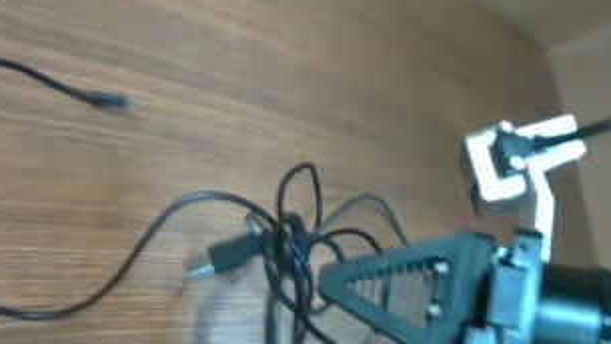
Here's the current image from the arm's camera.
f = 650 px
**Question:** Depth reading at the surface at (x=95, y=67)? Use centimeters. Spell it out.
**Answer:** thirty-eight centimetres

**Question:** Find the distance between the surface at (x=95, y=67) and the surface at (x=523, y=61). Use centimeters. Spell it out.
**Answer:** sixty-eight centimetres

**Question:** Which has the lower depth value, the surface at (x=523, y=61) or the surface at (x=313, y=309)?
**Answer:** the surface at (x=313, y=309)

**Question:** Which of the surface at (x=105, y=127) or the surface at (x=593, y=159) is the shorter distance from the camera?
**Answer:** the surface at (x=105, y=127)

